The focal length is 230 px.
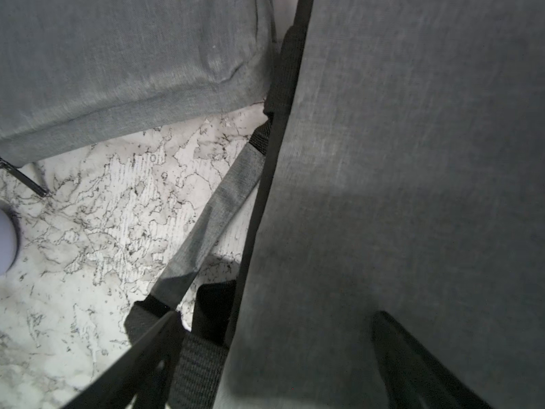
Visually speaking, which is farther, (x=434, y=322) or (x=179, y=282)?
(x=179, y=282)

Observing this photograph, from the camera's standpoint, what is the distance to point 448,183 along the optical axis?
93 mm

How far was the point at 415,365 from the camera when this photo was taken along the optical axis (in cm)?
6.8

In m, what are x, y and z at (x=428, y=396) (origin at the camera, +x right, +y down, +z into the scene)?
(0.043, 0.049, 0.062)

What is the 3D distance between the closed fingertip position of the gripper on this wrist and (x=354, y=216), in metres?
0.055

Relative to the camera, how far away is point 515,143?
0.088m

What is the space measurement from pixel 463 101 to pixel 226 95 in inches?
4.41

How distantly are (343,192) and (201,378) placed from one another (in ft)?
0.344

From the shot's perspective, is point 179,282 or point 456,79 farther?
point 179,282

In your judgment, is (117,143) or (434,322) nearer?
(434,322)

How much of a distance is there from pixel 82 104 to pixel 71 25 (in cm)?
3.8

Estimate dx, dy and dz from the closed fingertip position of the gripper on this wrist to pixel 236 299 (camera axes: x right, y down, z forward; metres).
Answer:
(-0.022, -0.007, 0.017)

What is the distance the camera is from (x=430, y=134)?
0.094 metres

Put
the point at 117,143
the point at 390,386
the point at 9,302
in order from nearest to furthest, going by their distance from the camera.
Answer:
the point at 390,386
the point at 117,143
the point at 9,302

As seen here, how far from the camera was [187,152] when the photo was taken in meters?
0.162

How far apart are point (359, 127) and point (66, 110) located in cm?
17.0

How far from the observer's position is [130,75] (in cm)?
12.3

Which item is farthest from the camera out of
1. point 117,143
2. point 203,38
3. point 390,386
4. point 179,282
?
point 117,143

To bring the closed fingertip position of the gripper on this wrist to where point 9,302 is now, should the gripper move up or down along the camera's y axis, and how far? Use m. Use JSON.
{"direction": "down", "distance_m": 0.032}

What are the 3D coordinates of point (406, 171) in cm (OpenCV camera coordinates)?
(5.7, -1.3, 9.5)

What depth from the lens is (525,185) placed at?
87 millimetres

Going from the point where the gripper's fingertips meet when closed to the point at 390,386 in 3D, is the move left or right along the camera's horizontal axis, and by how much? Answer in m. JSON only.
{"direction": "right", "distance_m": 0.039}

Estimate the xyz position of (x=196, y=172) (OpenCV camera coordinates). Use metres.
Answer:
(-0.052, -0.020, 0.161)

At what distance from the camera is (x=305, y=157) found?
104mm

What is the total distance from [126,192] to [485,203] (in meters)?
0.216

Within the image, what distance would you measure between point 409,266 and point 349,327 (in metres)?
0.035

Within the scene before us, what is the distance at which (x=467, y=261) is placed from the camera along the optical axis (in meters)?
0.091
